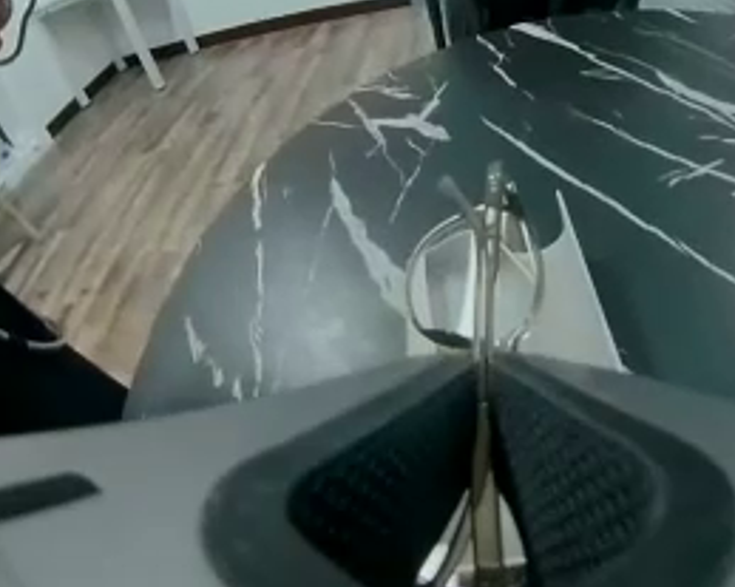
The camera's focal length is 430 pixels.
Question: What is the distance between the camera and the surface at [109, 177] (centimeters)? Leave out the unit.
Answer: 188.4

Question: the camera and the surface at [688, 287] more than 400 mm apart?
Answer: No.

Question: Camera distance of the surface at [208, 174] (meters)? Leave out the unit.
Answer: 1.684

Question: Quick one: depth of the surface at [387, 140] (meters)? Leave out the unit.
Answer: 0.355

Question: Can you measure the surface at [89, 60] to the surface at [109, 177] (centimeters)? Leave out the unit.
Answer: 131.5

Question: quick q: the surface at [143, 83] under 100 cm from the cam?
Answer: No.

